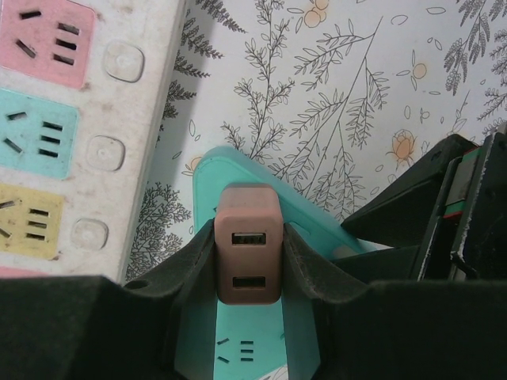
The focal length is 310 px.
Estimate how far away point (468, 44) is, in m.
0.197
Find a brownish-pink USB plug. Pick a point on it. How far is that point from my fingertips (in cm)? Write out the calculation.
Where the fingertips would meet: at (251, 228), depth ≈ 14.9 cm
Brownish-pink USB plug: at (247, 253), depth ≈ 11.9 cm
Forward = object depth - fingertip depth = 11.9 - 14.9 = -3.0 cm
Right of the fingertips ≈ -0.1 cm
Down from the fingertips ≈ 0.6 cm
Straight-line distance = sqrt(forward^2 + right^2 + down^2) = sqrt((-3.0)^2 + (-0.1)^2 + 0.6^2) = 3.1 cm
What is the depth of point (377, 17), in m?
0.182
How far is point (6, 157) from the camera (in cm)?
13.7
